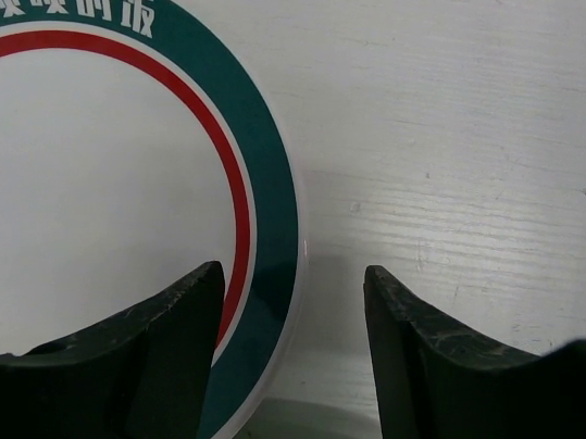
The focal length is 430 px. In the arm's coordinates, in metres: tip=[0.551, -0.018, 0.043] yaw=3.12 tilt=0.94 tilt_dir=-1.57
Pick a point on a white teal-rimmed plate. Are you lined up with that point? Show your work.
White teal-rimmed plate: at (131, 162)
Where the gripper would land, going straight down: (292, 273)
Offset right in the image ≈ -0.066 m
Offset up in the image ≈ 0.043 m
Image right, in the arm's axes = (cos(yaw), sin(yaw)) = (cos(3.12), sin(3.12)) = (-1.000, 0.022)
Image up, in the arm's axes = (-sin(yaw), cos(yaw)) = (-0.022, -1.000)
Move = offset right · image right + offset up · image up = -0.066 · (-1.000, 0.022) + 0.043 · (-0.022, -1.000) = (0.065, -0.044) m
Target = tip + move = (0.551, -0.018) + (0.065, -0.044) = (0.616, -0.062) m
Distance to move = √(0.065² + (-0.044)²) = 0.078 m
Lined up (within 0.02 m)? 0.078 ≥ 0.02, so no
